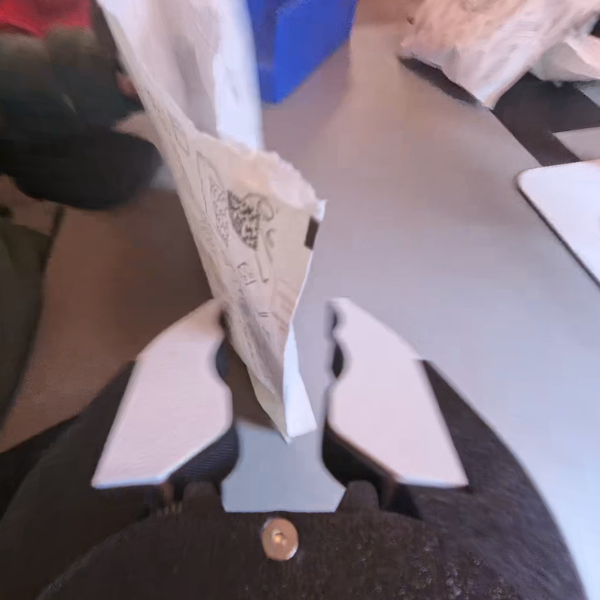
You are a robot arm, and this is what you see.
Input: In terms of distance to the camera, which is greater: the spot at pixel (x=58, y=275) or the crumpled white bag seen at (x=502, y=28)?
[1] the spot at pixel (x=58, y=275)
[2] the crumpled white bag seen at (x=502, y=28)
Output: 2
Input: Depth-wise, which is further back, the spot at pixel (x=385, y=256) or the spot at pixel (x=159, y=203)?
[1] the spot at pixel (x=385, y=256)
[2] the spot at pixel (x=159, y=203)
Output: 2
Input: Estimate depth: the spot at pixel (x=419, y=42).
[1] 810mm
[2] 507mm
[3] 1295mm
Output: 2
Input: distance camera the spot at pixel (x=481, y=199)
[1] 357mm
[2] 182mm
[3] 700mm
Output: 1
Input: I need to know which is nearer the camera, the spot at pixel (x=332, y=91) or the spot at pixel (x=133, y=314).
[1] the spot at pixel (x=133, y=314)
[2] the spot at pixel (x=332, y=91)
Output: 1
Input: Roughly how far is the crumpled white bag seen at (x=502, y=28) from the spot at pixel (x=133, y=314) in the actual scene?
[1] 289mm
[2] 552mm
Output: 2
